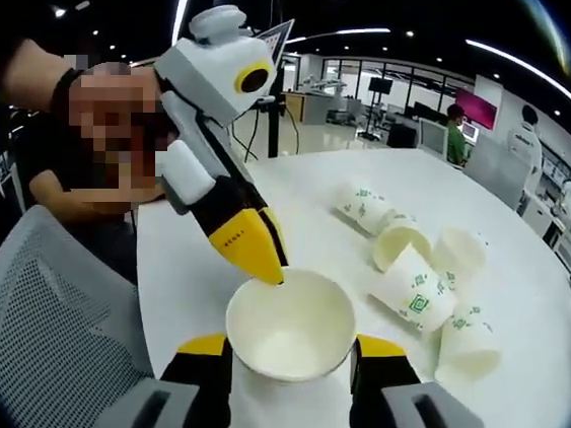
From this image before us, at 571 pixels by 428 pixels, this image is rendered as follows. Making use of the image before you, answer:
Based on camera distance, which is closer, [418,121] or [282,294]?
[282,294]

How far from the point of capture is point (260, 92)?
0.147 metres

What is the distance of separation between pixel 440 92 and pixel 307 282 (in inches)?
220.86

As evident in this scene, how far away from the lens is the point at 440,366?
0.392 feet

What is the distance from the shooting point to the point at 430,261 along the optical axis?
7.74 inches

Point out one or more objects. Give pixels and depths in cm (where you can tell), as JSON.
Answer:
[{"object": "grey mesh chair", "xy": [46, 318]}, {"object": "white paper cup", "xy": [291, 324], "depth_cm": 11.2}]

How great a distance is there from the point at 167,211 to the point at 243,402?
1.031ft

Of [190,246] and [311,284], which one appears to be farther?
[190,246]

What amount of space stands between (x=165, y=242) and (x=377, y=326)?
0.961 ft

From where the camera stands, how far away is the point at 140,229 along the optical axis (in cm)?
28.9

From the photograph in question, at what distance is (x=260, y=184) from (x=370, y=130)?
465.6 centimetres

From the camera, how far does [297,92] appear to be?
4264 millimetres

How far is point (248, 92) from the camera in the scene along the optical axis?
0.138 meters

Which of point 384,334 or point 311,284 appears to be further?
point 384,334

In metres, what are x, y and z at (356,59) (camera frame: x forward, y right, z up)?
(4.534, 1.905, 4.358)

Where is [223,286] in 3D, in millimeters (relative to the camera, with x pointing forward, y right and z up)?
(221, -70, -80)

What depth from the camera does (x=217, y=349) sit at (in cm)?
8.0

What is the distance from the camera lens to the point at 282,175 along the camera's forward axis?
459 mm
